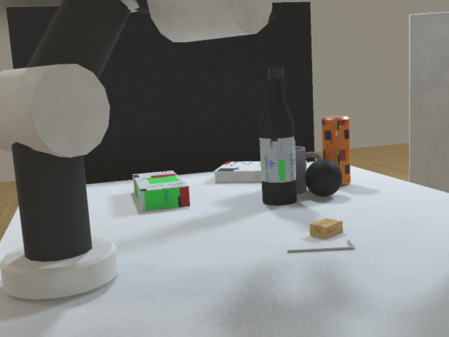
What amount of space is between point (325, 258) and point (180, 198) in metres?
0.362

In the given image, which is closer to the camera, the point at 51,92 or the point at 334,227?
the point at 51,92

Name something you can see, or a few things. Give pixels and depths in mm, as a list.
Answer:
- bottle (277, 144): 885 mm
- block (326, 228): 701 mm

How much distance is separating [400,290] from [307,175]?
0.425m

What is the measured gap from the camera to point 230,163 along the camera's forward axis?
123.5cm

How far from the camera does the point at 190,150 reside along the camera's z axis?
1381 mm

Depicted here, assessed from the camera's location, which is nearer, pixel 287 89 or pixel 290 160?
pixel 290 160

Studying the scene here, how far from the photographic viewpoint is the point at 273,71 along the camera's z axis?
880 mm

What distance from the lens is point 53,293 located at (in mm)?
543

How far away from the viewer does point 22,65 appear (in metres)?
1.246

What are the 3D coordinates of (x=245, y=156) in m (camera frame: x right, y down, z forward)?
(0.056, -0.033, 1.423)

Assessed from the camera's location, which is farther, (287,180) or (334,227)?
(287,180)

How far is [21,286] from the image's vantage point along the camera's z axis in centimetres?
54.6

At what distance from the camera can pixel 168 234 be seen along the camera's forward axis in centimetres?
76.4

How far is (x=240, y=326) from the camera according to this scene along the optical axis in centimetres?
46.7

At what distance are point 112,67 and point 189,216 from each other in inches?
23.17

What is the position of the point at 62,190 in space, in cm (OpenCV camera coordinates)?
(-17.1, 2.3, 55.8)

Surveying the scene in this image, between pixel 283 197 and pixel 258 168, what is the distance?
0.251 meters
